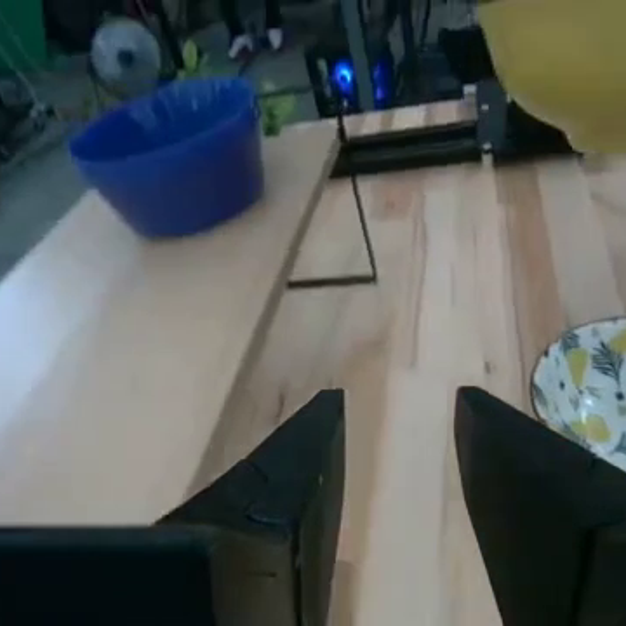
Q: Because of the glossy blue mini bowl @ [166, 155], which side of the frame is the safe lane, left or right?
A: right
Q: If the image is split into two equal columns numbered 0 and 1 from the right, which holds the glossy blue mini bowl @ [166, 155], column 0 or column 1?
A: column 1
